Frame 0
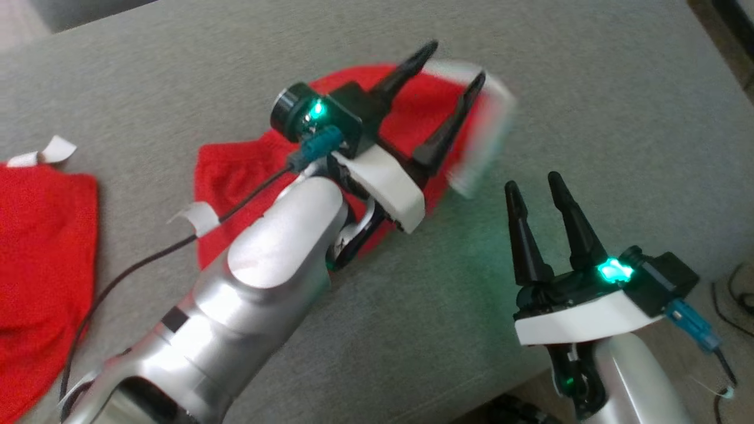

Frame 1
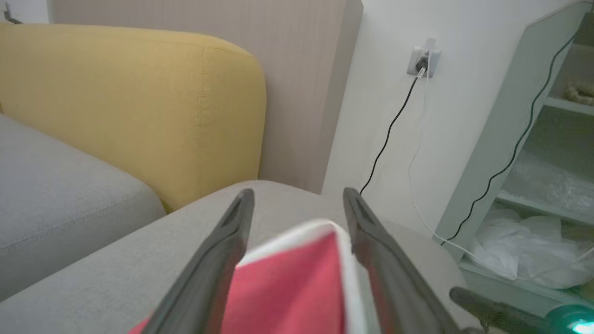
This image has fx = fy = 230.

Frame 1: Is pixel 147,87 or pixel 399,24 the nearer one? pixel 147,87
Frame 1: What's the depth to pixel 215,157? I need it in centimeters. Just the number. 55.9
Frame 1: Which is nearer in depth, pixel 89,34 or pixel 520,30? pixel 89,34
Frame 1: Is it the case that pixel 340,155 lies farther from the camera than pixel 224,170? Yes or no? yes
